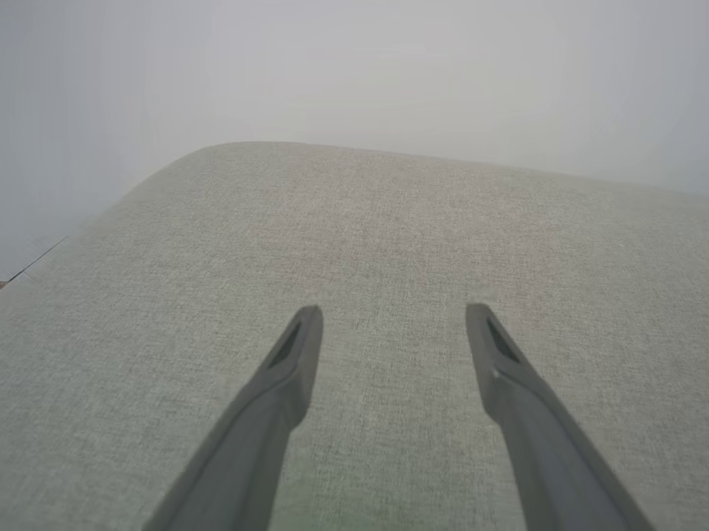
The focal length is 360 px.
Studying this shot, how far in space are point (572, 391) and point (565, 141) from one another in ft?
1.79

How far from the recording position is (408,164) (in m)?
0.41

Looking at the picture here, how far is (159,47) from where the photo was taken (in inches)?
24.55

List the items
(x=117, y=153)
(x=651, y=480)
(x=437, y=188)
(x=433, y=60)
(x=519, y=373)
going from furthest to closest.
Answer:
(x=117, y=153)
(x=433, y=60)
(x=437, y=188)
(x=651, y=480)
(x=519, y=373)

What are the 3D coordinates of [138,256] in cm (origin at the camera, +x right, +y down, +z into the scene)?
(-16.2, -0.7, 29.0)

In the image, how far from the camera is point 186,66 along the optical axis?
63.5 centimetres

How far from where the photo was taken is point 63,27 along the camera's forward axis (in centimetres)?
63.1

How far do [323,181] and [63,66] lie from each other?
0.65 meters

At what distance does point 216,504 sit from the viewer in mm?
56

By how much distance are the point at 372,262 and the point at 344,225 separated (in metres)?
0.05

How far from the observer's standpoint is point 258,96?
64.4 cm

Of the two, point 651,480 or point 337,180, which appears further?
point 337,180

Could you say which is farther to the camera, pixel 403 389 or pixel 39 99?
pixel 39 99

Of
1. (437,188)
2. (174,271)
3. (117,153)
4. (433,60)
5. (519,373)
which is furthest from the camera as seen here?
(117,153)

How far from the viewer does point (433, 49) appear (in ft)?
1.77

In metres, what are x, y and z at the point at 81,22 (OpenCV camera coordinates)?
(-0.457, -0.407, 0.619)

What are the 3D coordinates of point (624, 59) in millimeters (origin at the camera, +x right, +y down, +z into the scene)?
(405, -313, 479)

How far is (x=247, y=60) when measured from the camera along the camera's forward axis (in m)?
0.61

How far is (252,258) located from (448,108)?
1.540 feet

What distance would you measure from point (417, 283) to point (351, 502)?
0.13 m

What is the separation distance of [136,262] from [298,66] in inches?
18.11

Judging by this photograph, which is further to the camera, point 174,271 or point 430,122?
point 430,122

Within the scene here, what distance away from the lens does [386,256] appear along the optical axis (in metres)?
0.27
